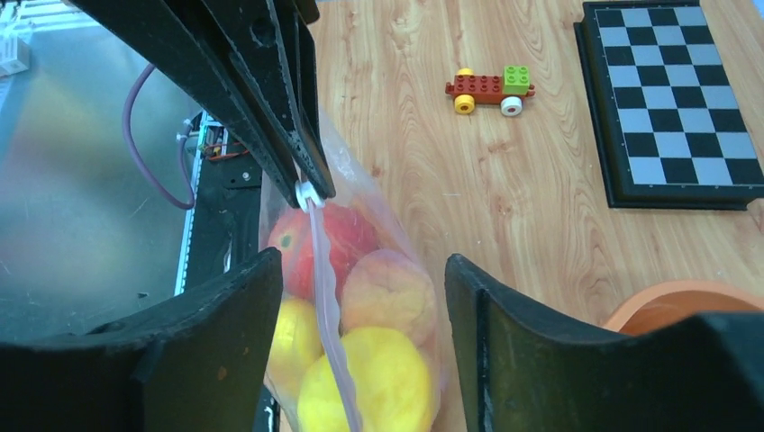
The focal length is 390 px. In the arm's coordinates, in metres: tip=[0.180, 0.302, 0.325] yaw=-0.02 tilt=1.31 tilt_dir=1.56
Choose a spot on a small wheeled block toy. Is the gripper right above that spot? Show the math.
Small wheeled block toy: pixel (476, 89)
Going straight down, the gripper lands at: (384, 347)
Error right in the image: about 0.128 m
Error up in the image: about 0.330 m
Image right, in the arm's axes = (cos(yaw), sin(yaw)) = (cos(-0.02), sin(-0.02)) = (1.000, -0.020)
Image up, in the arm's axes = (-sin(yaw), cos(yaw)) = (0.020, 1.000)
Move = error right * image right + error up * image up = 0.128 * (1.000, -0.020) + 0.330 * (0.020, 1.000) = (0.135, 0.327) m
Goal = tip + move = (0.180, 0.302) + (0.135, 0.327) = (0.315, 0.629) m
Length of the move = sqrt(0.135^2 + 0.327^2) = 0.354 m
Lined up (within 0.02 m)? 0.354 >= 0.02, so no
